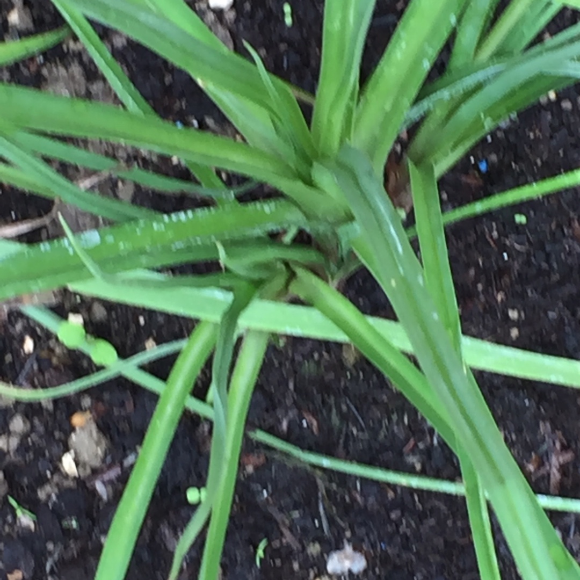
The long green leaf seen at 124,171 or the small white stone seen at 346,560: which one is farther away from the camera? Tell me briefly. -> The small white stone lies farther out.
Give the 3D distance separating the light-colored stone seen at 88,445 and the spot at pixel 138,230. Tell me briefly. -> Straight line: 14.6 cm.
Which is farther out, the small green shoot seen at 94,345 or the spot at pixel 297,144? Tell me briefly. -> The small green shoot seen at 94,345 is the more distant one.
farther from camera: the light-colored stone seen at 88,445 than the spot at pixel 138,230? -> Yes.
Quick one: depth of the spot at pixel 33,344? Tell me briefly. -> About 43.4 cm.
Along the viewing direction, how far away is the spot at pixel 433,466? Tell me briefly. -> The spot at pixel 433,466 sits about 42.9 cm away.
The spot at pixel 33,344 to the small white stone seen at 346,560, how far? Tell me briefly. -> It's about 15.4 cm.
